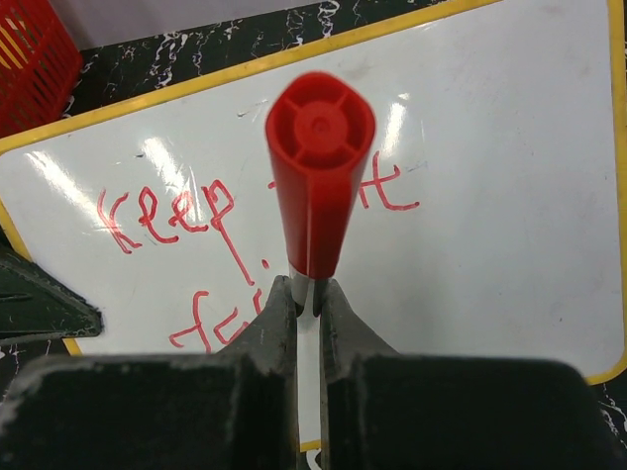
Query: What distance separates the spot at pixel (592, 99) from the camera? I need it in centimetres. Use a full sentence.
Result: The spot at pixel (592, 99) lies at roughly 17.4 cm from the camera.
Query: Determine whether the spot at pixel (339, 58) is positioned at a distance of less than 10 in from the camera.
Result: yep
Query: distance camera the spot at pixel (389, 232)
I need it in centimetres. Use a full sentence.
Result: The depth of the spot at pixel (389, 232) is 19.1 cm.
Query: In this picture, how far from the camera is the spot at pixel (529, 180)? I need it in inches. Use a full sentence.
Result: The camera is separated from the spot at pixel (529, 180) by 7.3 in.
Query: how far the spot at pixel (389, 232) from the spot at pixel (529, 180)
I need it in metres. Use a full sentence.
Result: The segment joining the spot at pixel (389, 232) and the spot at pixel (529, 180) has a length of 0.071 m.
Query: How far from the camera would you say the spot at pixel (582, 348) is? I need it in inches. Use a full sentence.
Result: The distance between the lens and the spot at pixel (582, 348) is 8.3 in.
